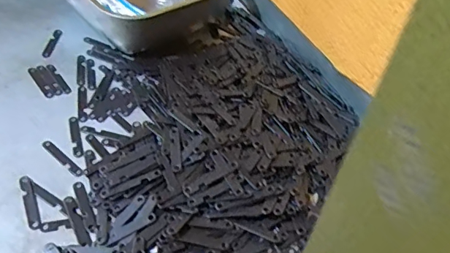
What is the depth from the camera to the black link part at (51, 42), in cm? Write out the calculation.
Opposite edges: (59, 29), (44, 57)
Actual size across the line of sight ≈ 3.7 cm
Size in pixels = √((59 - 44)² + (57 - 29)²) = 32 px
Focal length ≈ 480 px
Distance = focal length · actual size / size in pixels = 480 · 3.7 / 32 = 55.5 cm
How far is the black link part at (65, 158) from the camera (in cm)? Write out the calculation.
Opposite edges: (44, 141), (81, 175)
Actual size across the line of sight ≈ 4.4 cm
Size in pixels = √((81 - 44)² + (175 - 141)²) = 50 px
Distance = focal length · actual size / size in pixels = 480 · 4.4 / 50 = 42.2 cm
